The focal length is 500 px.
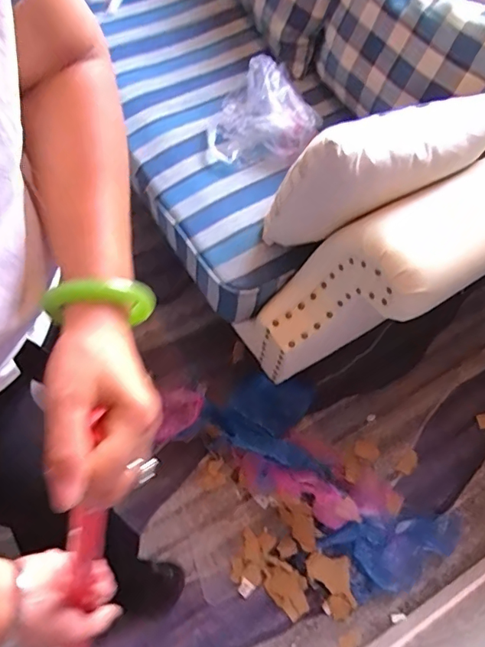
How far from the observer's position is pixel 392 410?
1297 mm

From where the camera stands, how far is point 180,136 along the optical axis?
3.807ft

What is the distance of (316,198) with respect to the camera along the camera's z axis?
2.653 ft

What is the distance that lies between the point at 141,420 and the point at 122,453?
22 millimetres

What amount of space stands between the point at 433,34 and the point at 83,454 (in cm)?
94.5

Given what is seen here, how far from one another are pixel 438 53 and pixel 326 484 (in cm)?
88.6

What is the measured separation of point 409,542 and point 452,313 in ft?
2.34

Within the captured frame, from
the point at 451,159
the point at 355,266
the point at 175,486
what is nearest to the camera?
the point at 451,159

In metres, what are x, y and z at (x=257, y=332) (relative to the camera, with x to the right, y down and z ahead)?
(0.034, 0.020, 1.125)

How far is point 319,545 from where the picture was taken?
114.1cm

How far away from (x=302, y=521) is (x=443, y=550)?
0.32 meters

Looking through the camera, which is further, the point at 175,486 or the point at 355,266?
the point at 175,486

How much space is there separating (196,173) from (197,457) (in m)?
0.67

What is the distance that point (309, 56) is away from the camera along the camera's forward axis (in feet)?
3.92

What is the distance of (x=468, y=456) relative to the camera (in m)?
1.29

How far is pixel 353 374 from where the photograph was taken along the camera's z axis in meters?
1.38

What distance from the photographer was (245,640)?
1.09 m

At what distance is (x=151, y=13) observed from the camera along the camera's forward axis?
1.38 m

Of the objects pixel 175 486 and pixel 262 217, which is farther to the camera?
pixel 175 486

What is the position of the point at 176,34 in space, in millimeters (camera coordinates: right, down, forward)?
(-179, -782, 1351)

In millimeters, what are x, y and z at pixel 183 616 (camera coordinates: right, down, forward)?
(-131, 657, 1116)

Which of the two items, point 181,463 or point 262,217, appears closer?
point 262,217

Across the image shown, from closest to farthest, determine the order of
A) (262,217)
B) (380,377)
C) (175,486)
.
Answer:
(262,217) < (175,486) < (380,377)
